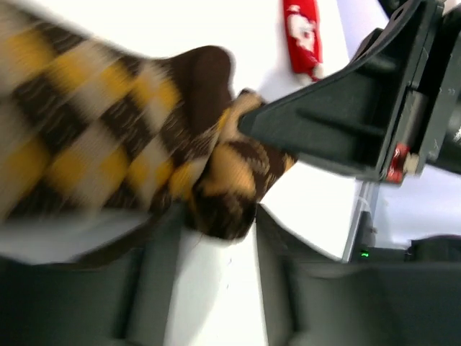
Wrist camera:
Tell me the along-axis distance from the gripper's tips to the red sock. Give it in cm. Digits only.
24.2
Is the red sock found on the right side of the jaws from the camera's view? Yes or no?
yes
